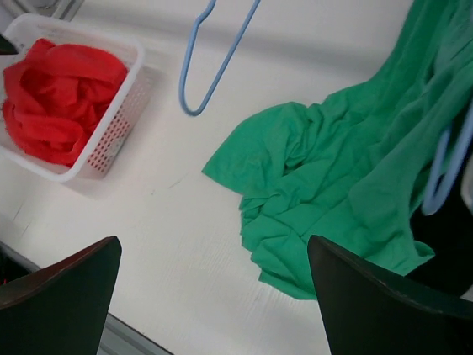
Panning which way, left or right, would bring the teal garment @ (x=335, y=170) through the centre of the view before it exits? Right.
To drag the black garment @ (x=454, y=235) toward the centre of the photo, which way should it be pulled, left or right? Left.
